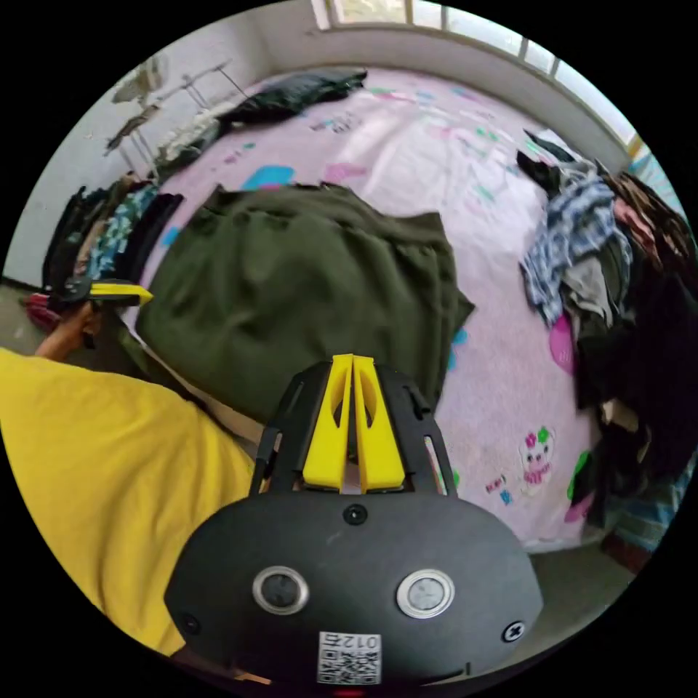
Of the spot at pixel (444, 318) and the spot at pixel (515, 392), the one in front from the camera's view is the spot at pixel (444, 318).
The estimated depth of the spot at pixel (495, 283) from the camera is 301 millimeters.
Of the two, the spot at pixel (478, 325) and the spot at pixel (442, 289), the one nearest the camera is the spot at pixel (442, 289).
